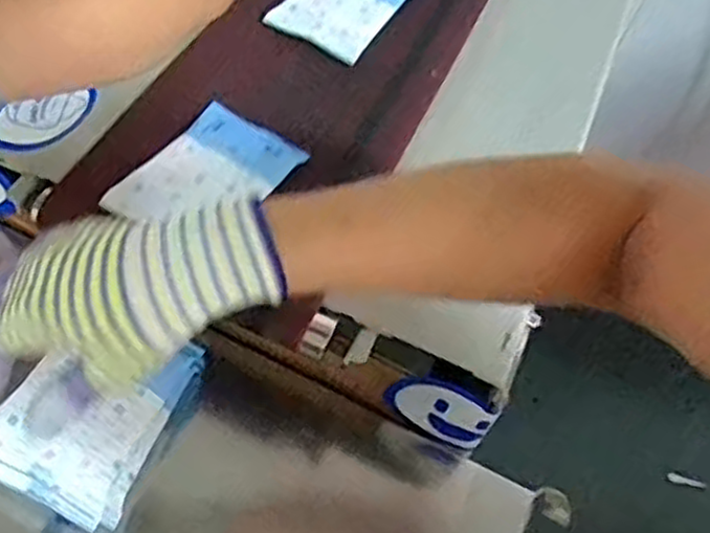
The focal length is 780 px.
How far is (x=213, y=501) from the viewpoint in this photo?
68.0cm

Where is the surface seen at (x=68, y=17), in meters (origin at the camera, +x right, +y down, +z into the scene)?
(-0.179, -0.155, 0.465)

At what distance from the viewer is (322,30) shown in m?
0.657

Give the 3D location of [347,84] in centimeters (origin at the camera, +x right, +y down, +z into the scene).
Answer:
(-0.9, -14.8, 64.0)

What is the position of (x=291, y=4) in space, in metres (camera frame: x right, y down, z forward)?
(-0.056, -0.225, 0.668)

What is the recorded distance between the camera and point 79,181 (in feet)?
1.780

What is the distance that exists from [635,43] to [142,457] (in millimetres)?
1119

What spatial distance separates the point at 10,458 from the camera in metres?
0.430

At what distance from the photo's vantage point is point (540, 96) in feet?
4.240

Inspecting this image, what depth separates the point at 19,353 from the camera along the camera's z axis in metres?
0.359

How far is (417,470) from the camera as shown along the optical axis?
59.3 cm

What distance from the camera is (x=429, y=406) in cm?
53.8

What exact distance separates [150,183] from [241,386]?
0.580 ft

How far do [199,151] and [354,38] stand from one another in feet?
0.650

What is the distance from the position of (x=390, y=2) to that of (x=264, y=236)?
0.426 meters

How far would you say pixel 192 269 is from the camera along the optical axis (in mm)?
342

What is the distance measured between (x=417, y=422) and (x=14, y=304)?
297 millimetres
